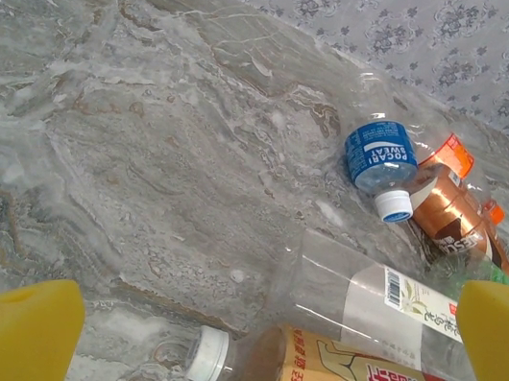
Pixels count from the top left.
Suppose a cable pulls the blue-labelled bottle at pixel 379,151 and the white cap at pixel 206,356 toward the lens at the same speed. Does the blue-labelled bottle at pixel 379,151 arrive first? No.
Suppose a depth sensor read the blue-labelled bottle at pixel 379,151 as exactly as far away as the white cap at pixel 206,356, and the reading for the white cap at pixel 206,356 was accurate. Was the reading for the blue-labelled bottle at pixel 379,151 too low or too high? Too low.
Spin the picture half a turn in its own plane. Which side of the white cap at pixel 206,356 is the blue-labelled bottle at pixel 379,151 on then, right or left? Left.
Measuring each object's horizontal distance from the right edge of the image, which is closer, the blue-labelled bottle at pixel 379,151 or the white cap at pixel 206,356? The blue-labelled bottle.
